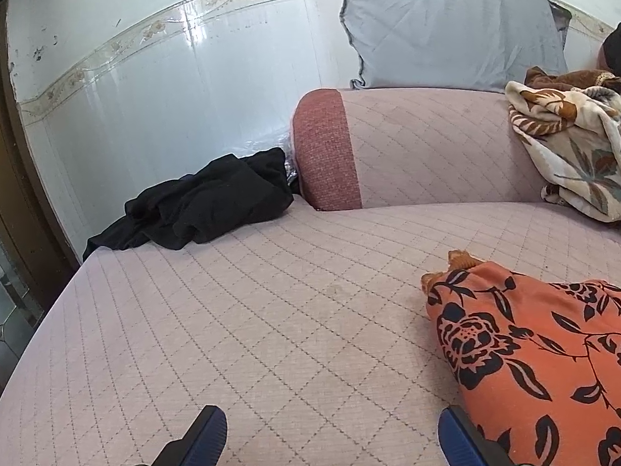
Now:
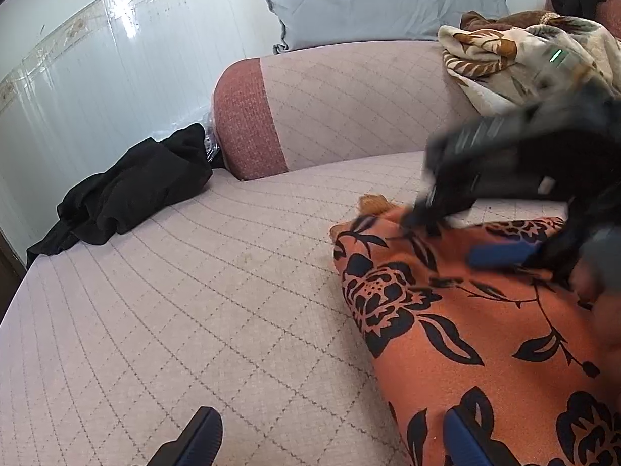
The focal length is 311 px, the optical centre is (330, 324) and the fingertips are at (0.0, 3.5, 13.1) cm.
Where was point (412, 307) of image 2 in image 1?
[500, 352]
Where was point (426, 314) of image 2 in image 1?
[511, 359]
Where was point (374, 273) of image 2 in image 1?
[467, 320]
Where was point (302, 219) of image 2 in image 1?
[385, 259]
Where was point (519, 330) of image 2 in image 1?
[575, 378]
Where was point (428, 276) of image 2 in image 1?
[507, 326]
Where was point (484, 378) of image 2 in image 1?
[552, 410]
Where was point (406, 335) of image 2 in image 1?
[497, 373]
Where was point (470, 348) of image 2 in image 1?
[543, 388]
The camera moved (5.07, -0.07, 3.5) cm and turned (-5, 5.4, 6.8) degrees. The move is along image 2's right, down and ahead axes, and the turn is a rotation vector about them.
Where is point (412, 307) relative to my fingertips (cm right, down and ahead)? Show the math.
In image 1: (500, 352)
Lens distortion: too large to triangulate
Depth ~ 15.2 cm
Right of the camera = (x - centre x) * depth / focal length = (412 - 330) * 15.2 / 311 = 4.0 cm
Down from the camera = (y - centre y) * depth / focal length = (307 - 324) * 15.2 / 311 = -0.8 cm
Offset = (right, down, depth) - fingertips = (4.0, -0.8, 15.2) - (0.0, 3.5, 13.1) = (4.0, -4.3, 2.1) cm
Between the fingers? no
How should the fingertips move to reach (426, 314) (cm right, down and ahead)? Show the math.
In image 1: (511, 359)
Lens distortion: too large to triangulate
Depth ~ 14.4 cm
Right of the camera ~ 4.6 cm
Down from the camera ~ -0.5 cm
Offset = (right, down, depth) - fingertips = (4.6, -0.5, 14.4) - (0.0, 3.5, 13.1) = (4.6, -4.0, 1.3) cm
Between the fingers? no
